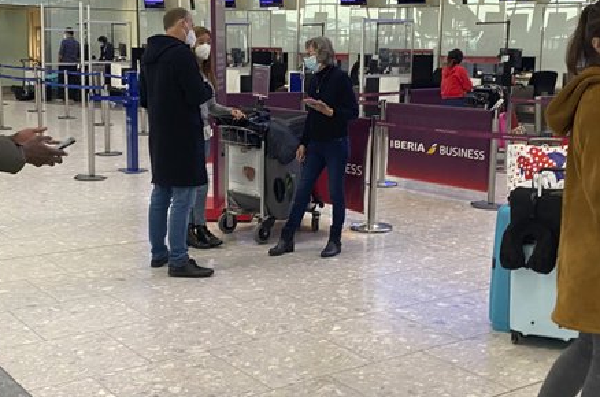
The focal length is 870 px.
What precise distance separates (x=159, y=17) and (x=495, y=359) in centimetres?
1872

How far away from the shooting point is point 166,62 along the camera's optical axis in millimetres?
5433

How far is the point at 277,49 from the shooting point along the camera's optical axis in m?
16.4

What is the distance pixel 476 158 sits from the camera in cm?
853

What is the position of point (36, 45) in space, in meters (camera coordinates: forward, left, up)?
(22.66, 6.93, 4.01)

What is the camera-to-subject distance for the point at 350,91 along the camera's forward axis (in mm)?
6057

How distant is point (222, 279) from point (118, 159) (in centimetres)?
600

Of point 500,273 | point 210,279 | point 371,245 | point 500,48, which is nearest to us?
point 500,273

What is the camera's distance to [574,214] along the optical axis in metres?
2.77

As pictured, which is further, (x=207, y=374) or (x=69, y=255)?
(x=69, y=255)

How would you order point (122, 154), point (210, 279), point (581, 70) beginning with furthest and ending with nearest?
1. point (122, 154)
2. point (210, 279)
3. point (581, 70)

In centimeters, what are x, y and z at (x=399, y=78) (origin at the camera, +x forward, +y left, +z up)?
(1473, -167, 202)

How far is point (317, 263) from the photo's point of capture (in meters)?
6.04

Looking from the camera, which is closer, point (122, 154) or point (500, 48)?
point (122, 154)

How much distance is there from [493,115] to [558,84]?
651cm

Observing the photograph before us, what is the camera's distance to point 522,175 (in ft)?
13.9

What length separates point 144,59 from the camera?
553 centimetres

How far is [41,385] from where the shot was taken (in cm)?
379

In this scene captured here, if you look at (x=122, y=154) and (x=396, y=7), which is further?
(x=396, y=7)

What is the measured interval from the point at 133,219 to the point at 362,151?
2025 mm

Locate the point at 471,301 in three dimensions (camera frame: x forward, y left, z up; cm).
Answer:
(517, -101, -61)

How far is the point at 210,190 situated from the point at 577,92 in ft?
20.7

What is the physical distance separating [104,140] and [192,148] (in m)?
7.67
